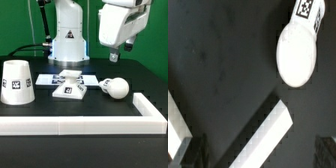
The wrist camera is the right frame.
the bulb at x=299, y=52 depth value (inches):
7
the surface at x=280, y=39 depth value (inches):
7
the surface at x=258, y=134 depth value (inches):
9
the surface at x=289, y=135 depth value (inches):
10
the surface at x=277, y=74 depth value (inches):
9
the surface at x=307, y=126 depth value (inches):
10
